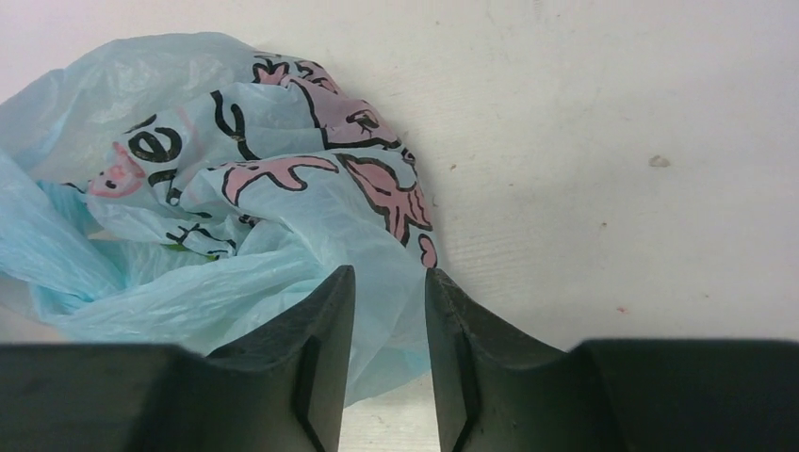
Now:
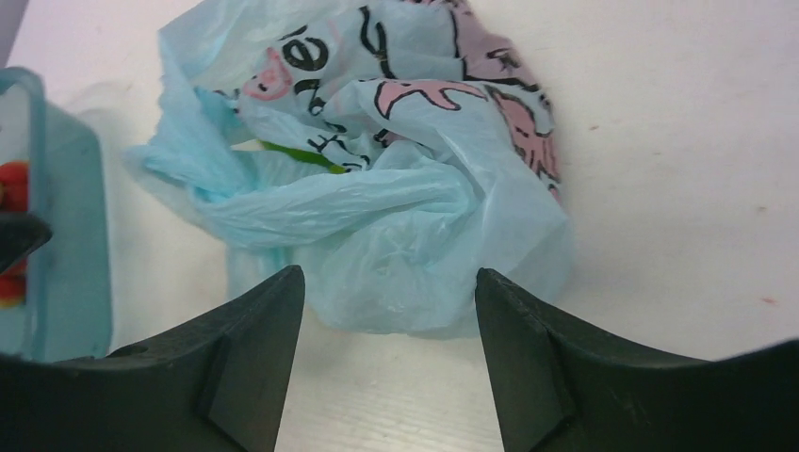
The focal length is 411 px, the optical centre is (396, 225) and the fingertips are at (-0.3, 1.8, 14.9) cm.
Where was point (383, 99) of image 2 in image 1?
[230, 188]
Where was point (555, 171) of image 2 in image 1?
[425, 220]
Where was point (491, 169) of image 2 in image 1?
[335, 250]
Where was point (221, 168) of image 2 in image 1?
[80, 265]
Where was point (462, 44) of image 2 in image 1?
[319, 115]
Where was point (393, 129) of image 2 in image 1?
[250, 214]
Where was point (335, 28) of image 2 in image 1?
[186, 117]
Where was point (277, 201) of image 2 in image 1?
[137, 303]
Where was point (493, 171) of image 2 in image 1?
[336, 252]
